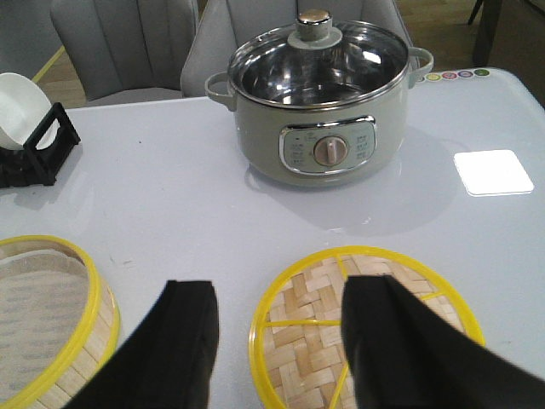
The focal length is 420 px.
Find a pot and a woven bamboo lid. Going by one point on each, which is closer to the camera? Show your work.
Pot: at (341, 111), depth: about 48.4 cm
Woven bamboo lid: at (298, 362), depth: about 38.2 cm
Depths: 38.2 < 48.4
Closer to the camera: woven bamboo lid
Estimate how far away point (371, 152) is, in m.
0.526
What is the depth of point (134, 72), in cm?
147.4
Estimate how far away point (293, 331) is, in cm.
40.6
